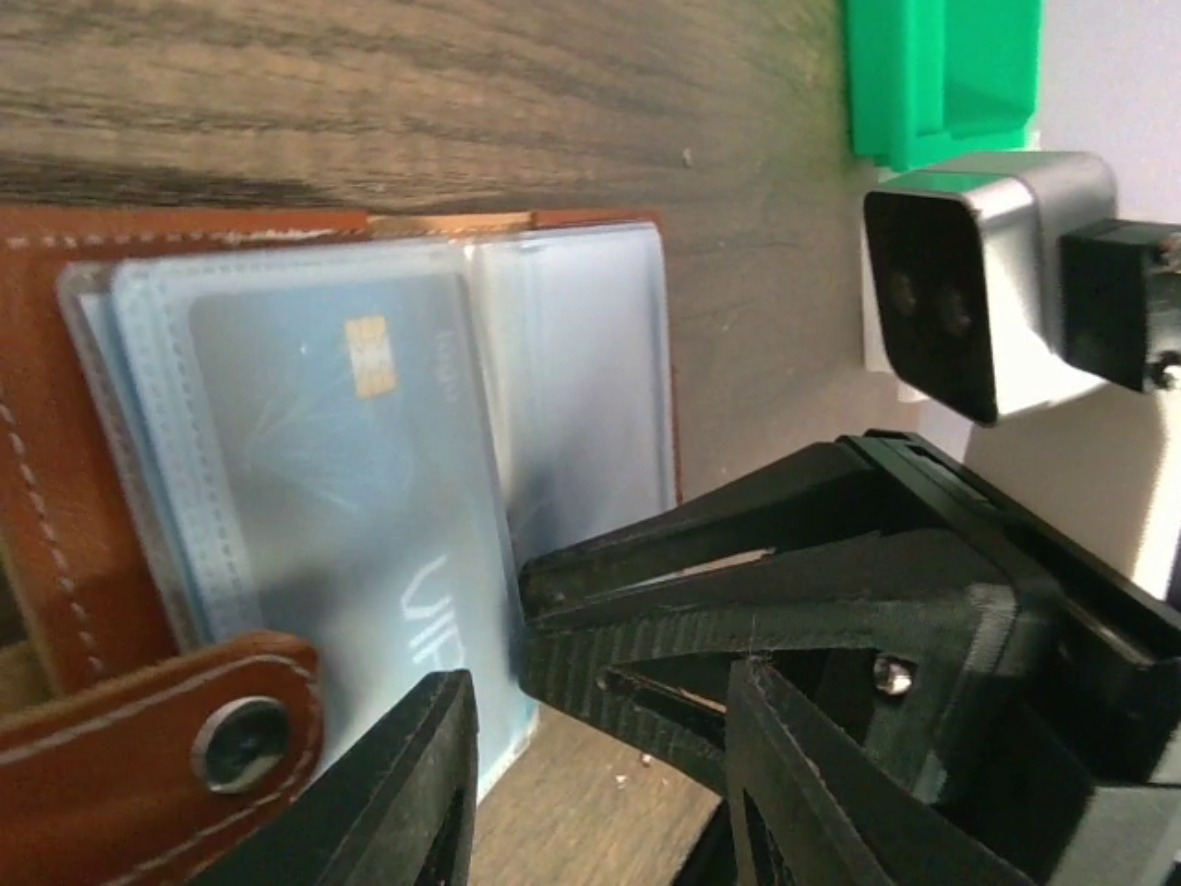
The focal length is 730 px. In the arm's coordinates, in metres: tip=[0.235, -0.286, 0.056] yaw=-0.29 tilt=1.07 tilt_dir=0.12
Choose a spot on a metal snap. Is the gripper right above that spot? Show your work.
Metal snap: at (244, 737)
Going straight down, the gripper lands at: (405, 662)
Gap right in the image ≈ -0.030 m
Gap up in the image ≈ 0.002 m
Image right, in the arm's axes = (cos(yaw), sin(yaw)) = (cos(-0.29), sin(-0.29)) = (0.958, -0.286)
Image up, in the arm's axes = (-sin(yaw), cos(yaw)) = (0.286, 0.958)
Move = gap right × image right + gap up × image up = -0.030 × (0.958, -0.286) + 0.002 × (0.286, 0.958) = (-0.028, 0.010) m
Target = tip + move = (0.235, -0.286) + (-0.028, 0.010) = (0.207, -0.276) m
Length of the move = √((-0.028)² + 0.010²) = 0.030 m
Lined up (within 0.02 m)? 0.030 ≥ 0.02, so no
